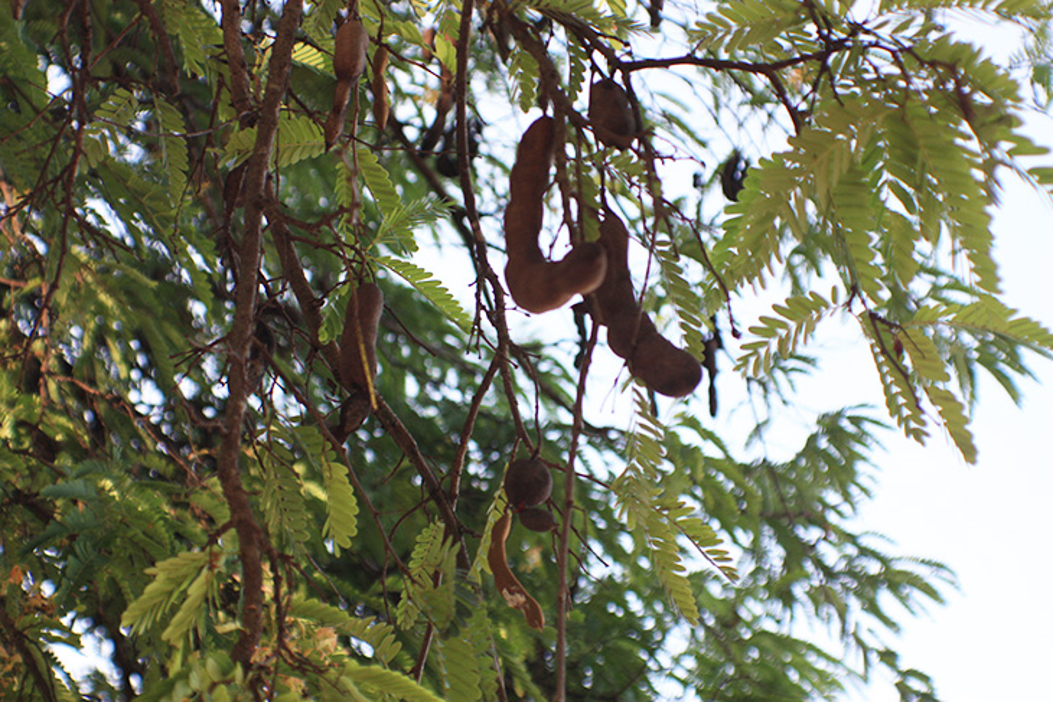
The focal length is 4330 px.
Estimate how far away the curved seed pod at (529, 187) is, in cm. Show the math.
Edges: (529, 125), (594, 290)
Physical size ≈ 8.7 cm
Apparent size = √((594 - 529)² + (290 - 125)²) = 177 px
Depth = focal length × physical size / apparent size = 4330 × 8.7 / 177 = 212.8 cm
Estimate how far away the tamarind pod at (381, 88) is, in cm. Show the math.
Edges: (380, 46), (381, 130)
Physical size ≈ 4.5 cm
Apparent size = √((381 - 380)² + (130 - 46)²) = 84 px
Depth = focal length × physical size / apparent size = 4330 × 4.5 / 84 = 232.0 cm
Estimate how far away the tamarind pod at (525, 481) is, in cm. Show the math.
Edges: (520, 458), (520, 510)
Physical size ≈ 2.7 cm
Apparent size = 510 - 458 = 52 px
Depth = focal length × physical size / apparent size = 4330 × 2.7 / 52 = 224.8 cm
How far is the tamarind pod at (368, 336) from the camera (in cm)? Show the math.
Edges: (365, 281), (354, 390)
Physical size ≈ 5.7 cm
Apparent size = √((365 - 354)² + (390 - 281)²) = 110 px
Depth = focal length × physical size / apparent size = 4330 × 5.7 / 110 = 224.4 cm
